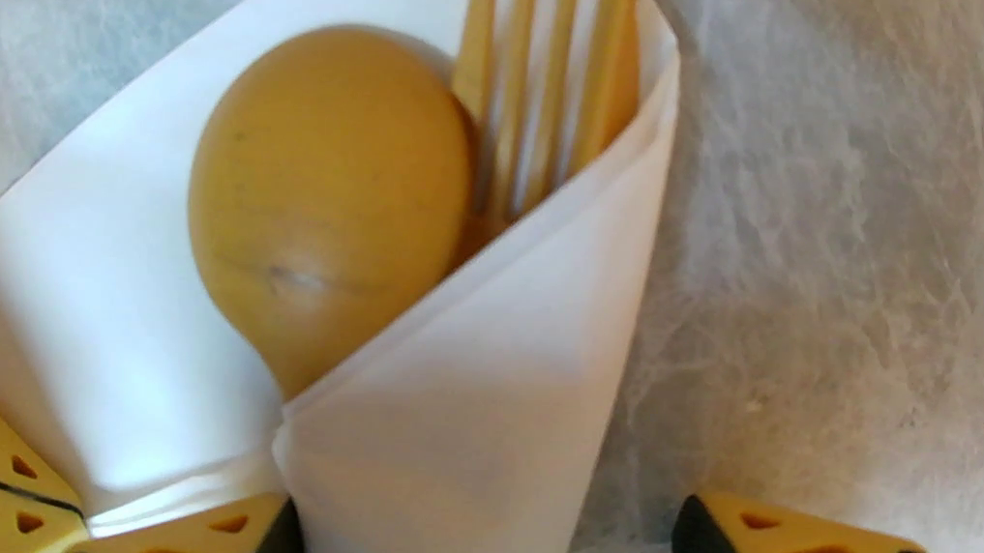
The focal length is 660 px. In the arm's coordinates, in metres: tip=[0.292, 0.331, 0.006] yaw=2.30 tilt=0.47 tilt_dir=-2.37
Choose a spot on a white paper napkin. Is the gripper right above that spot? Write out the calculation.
White paper napkin: at (435, 465)
Spot straight below the gripper: (494, 508)
Gap right in the image ≈ -0.007 m
Gap up in the image ≈ 0.013 m
Image right, in the arm's axes = (cos(yaw), sin(yaw)) = (cos(2.30), sin(2.30)) = (-0.666, 0.746)
Image up, in the arm's axes = (-sin(yaw), cos(yaw)) = (-0.746, -0.666)
Move = gap right × image right + gap up × image up = -0.007 × (-0.666, 0.746) + 0.013 × (-0.746, -0.666) = (-0.005, -0.014) m
New position = tip + move = (0.292, 0.331) + (-0.005, -0.014) = (0.287, 0.317) m
Length of the move = √((-0.005)² + (-0.014)²) = 0.015 m
Lined up (within 0.02 m)? 0.015 < 0.02, so yes
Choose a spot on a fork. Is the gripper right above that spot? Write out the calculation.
Fork: at (611, 76)
Spot straight below the gripper: (494, 508)
Gap right in the image ≈ 0.016 m
Gap up in the image ≈ 0.062 m
Image right, in the arm's axes = (cos(yaw), sin(yaw)) = (cos(2.30), sin(2.30)) = (-0.666, 0.746)
Image up, in the arm's axes = (-sin(yaw), cos(yaw)) = (-0.746, -0.666)
Move = gap right × image right + gap up × image up = 0.016 × (-0.666, 0.746) + 0.062 × (-0.746, -0.666) = (-0.057, -0.029) m
New position = tip + move = (0.292, 0.331) + (-0.057, -0.029) = (0.235, 0.302) m
Length of the move = √((-0.057)² + (-0.029)²) = 0.064 m
Lined up (within 0.02 m)? 0.064 ≥ 0.02, so no
